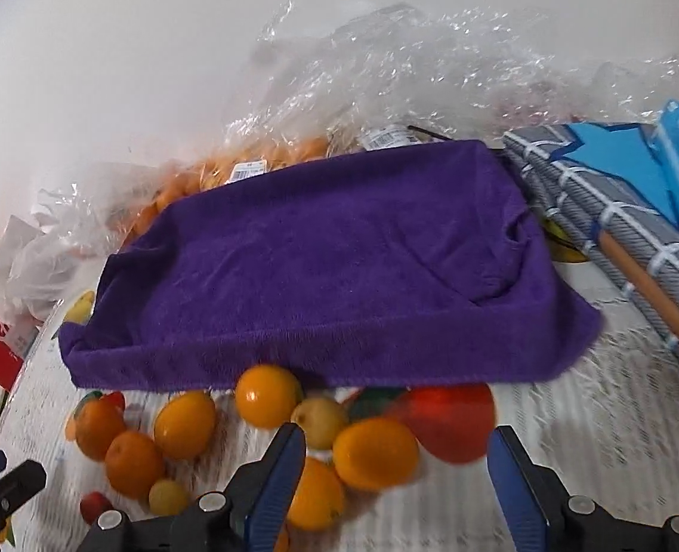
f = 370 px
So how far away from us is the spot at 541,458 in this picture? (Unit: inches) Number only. 5.0
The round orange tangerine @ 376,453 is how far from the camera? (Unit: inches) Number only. 5.3
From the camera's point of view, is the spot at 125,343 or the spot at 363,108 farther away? spot at 363,108
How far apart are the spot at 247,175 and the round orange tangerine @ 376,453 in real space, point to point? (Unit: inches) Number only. 13.3
